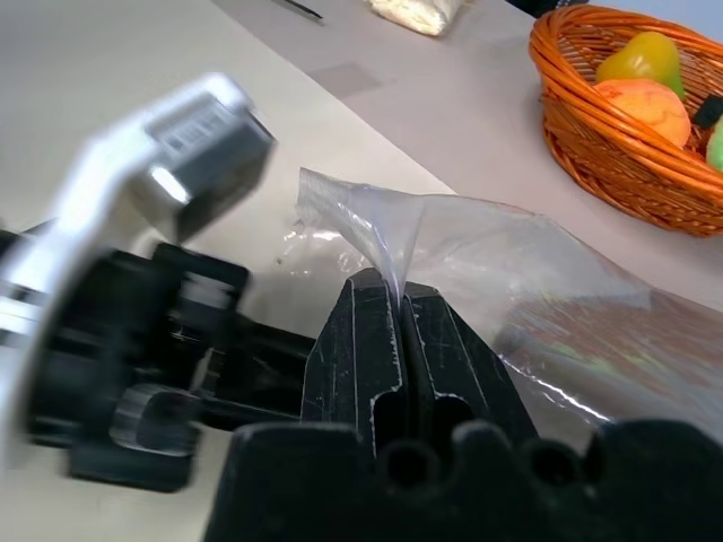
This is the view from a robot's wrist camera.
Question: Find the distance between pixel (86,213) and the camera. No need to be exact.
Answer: 0.10 m.

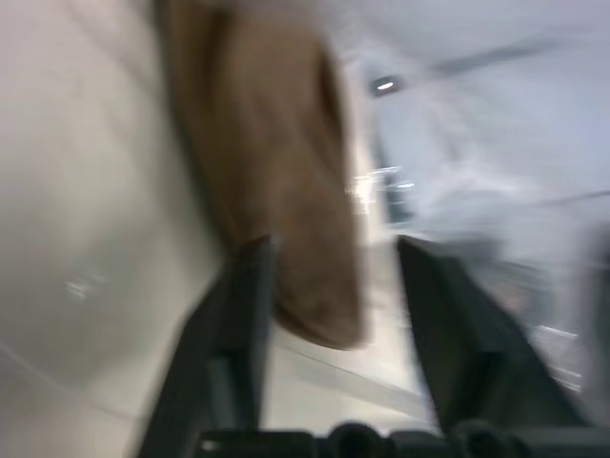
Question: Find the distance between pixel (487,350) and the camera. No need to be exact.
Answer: 0.07 m.

